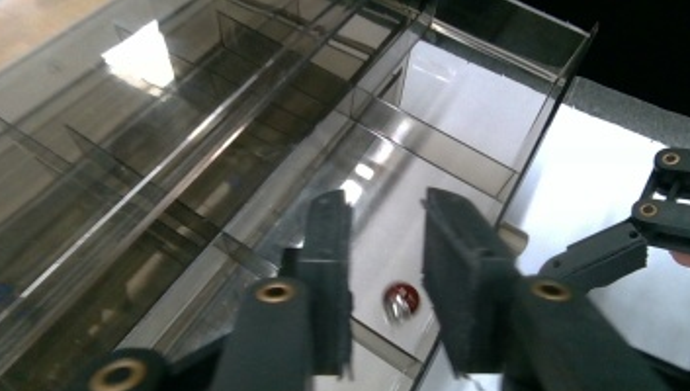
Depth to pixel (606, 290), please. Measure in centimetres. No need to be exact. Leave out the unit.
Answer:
21
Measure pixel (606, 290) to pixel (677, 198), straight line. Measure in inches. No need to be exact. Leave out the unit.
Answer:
3
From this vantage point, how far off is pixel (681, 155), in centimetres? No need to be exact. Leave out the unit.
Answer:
15
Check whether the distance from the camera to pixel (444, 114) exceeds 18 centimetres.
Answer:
yes
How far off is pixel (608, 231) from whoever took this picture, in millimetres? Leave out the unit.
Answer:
154
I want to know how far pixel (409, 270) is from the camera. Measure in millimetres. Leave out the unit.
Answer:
211
